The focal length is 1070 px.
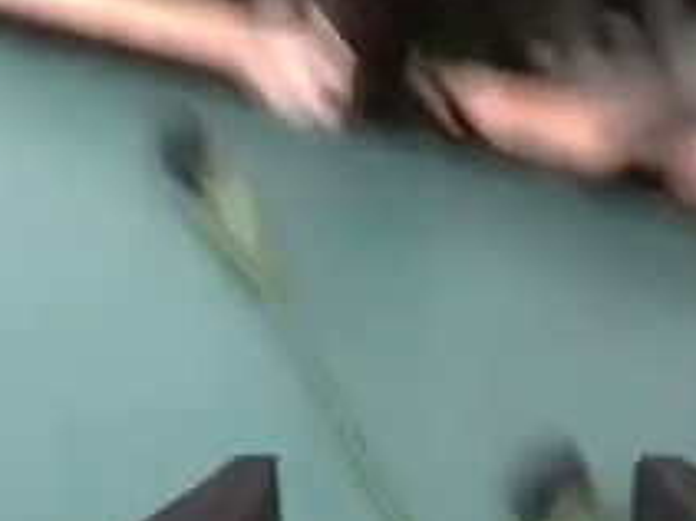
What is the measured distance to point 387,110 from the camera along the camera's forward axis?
0.717 meters

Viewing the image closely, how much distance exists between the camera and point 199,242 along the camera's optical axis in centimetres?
58.7

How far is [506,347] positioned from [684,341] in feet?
0.395

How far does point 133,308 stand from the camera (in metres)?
0.531

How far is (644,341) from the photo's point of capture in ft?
2.003

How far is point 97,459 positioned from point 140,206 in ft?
0.636

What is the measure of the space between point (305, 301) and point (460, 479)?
13.5cm

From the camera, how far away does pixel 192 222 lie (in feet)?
1.967

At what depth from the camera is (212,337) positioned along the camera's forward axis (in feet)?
1.725

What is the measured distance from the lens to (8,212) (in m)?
0.570

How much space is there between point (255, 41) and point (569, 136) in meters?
0.241

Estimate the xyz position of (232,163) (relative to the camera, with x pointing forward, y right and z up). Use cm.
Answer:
(65.8, -7.0, 5.9)

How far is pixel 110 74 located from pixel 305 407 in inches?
12.50

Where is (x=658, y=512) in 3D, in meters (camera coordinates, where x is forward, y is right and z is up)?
(0.095, 0.028, -0.023)

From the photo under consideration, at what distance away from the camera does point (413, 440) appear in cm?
50.0

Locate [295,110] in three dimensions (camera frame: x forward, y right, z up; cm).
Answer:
(72.7, -3.5, 10.0)

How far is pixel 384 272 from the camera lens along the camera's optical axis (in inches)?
23.86

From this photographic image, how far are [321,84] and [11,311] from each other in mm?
326
